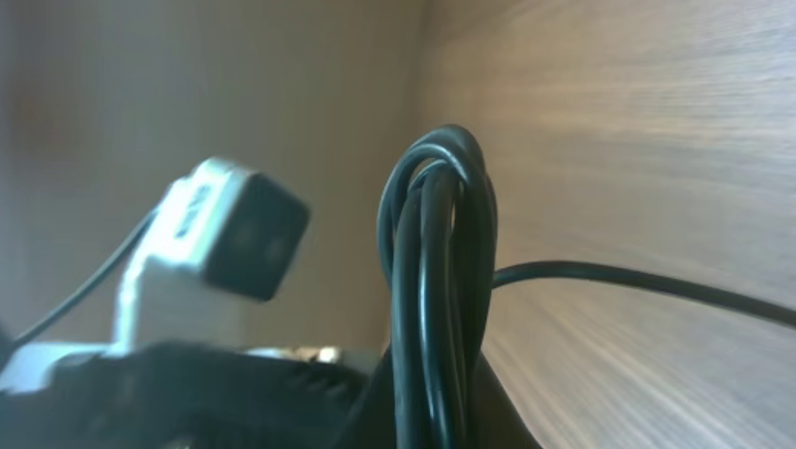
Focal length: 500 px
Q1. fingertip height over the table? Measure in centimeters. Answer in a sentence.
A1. The fingertips are 19.4 cm off the table.

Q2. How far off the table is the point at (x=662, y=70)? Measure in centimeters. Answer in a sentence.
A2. Relative to the table, the height of the point at (x=662, y=70) is 0.0 cm.

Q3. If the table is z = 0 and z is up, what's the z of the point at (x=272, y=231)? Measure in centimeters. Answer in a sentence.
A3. Relative to the table, the height of the point at (x=272, y=231) is 22.1 cm.

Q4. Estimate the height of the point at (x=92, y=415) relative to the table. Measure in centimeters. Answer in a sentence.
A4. Measured up from the table, the point at (x=92, y=415) is at 26.1 cm.

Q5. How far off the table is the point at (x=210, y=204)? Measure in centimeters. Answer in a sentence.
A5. The point at (x=210, y=204) is 24.3 cm above the table.

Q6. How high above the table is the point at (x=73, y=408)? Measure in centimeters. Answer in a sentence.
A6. Measured up from the table, the point at (x=73, y=408) is at 26.6 cm.

